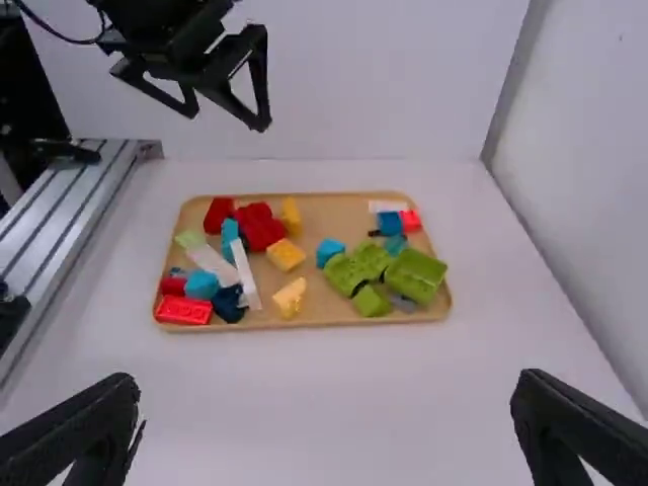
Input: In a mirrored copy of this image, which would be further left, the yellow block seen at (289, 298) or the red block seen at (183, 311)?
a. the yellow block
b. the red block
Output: a
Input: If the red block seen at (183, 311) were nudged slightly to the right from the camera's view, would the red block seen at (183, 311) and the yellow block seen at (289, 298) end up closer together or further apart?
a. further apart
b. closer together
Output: b
